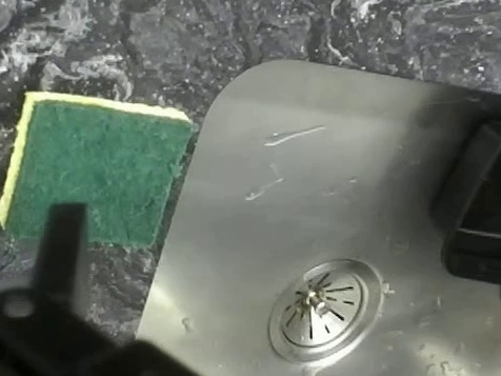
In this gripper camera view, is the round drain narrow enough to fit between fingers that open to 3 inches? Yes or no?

No.

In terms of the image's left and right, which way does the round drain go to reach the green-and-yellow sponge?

left

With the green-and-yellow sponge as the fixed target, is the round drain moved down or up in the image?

up

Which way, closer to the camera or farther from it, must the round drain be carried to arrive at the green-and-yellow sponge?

closer

